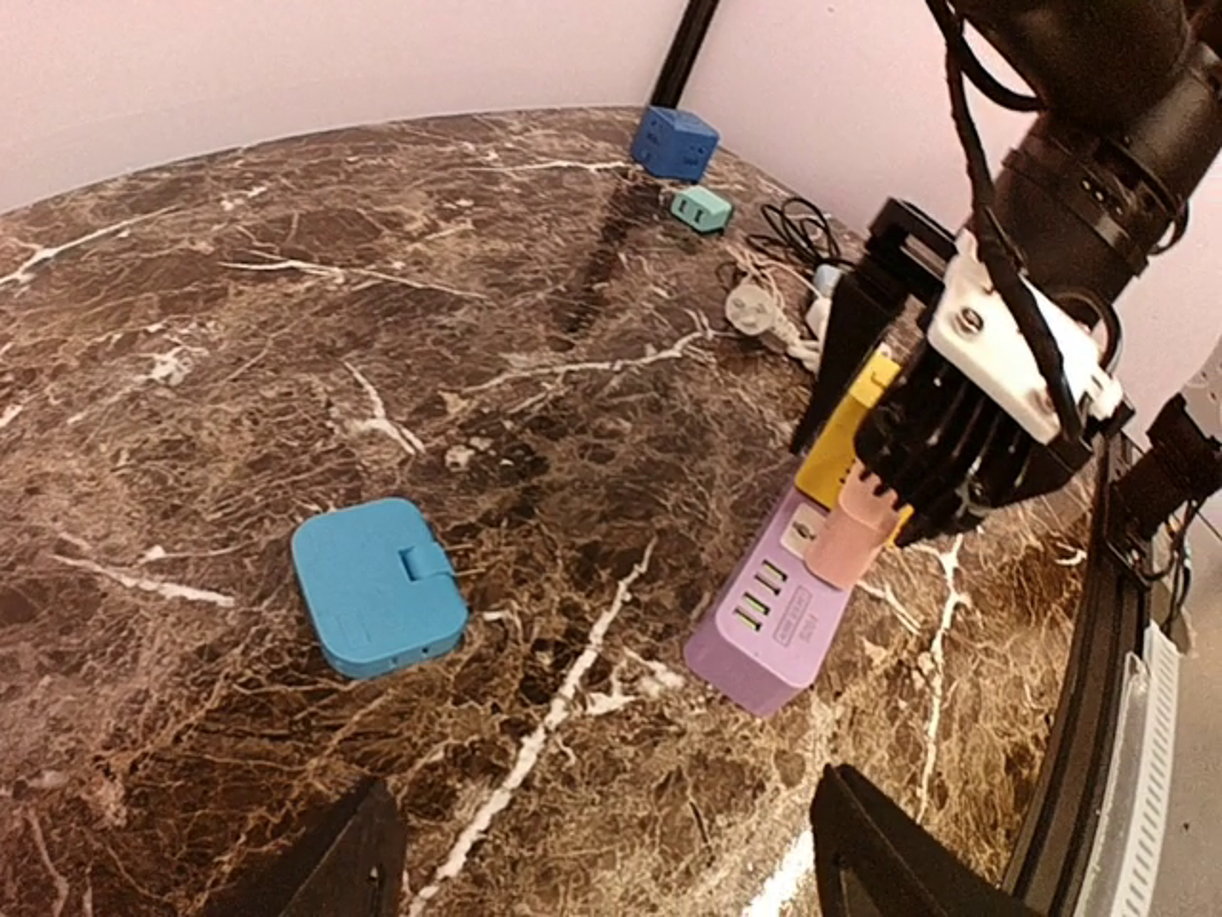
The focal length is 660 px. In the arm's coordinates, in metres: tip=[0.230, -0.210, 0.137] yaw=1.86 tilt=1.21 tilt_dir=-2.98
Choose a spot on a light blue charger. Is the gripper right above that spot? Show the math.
Light blue charger: pixel (375, 574)
Where the gripper would land: (487, 890)
Offset right in the picture: about -0.053 m
Offset up in the picture: about 0.106 m
Picture right, in the arm's axes = (cos(yaw), sin(yaw)) = (cos(1.86), sin(1.86)) = (-0.285, 0.958)
Picture up, in the arm's axes = (-sin(yaw), cos(yaw)) = (-0.958, -0.285)
Move = offset right * picture right + offset up * picture up = -0.053 * (-0.285, 0.958) + 0.106 * (-0.958, -0.285) = (-0.086, -0.081) m
Target = tip + move = (0.230, -0.210) + (-0.086, -0.081) = (0.144, -0.291) m
Distance to move = sqrt((-0.086)^2 + (-0.081)^2) = 0.118 m
Lined up (within 0.02 m)? 0.118 >= 0.02, so no
